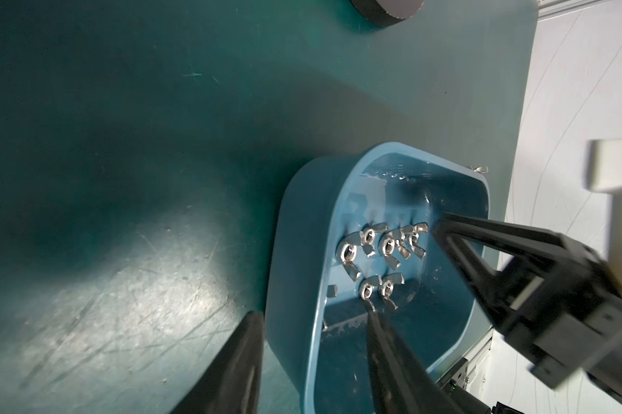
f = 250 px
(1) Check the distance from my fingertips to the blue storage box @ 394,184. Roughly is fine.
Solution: 7in
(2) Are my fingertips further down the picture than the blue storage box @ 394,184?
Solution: yes
